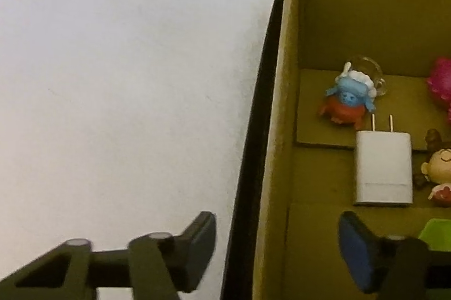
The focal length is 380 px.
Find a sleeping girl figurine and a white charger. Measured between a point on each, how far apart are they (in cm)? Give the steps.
Sleeping girl figurine: at (447, 172), depth: about 20.1 cm
White charger: at (382, 170), depth: about 20.9 cm
Difference across the image: about 3.8 cm
Depth difference = 20.9 - 20.1 = 0.8 cm
Distance = sqrt(difference across the image^2 + depth difference^2) = sqrt(3.8^2 + 0.8^2) = 3.9 cm
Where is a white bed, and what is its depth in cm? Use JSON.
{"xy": [80, 56], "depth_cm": 31.9}
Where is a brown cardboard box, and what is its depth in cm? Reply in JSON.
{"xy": [277, 147], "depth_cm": 15.4}
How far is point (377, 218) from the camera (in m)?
0.208
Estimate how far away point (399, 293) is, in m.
0.071
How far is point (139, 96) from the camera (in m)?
0.286
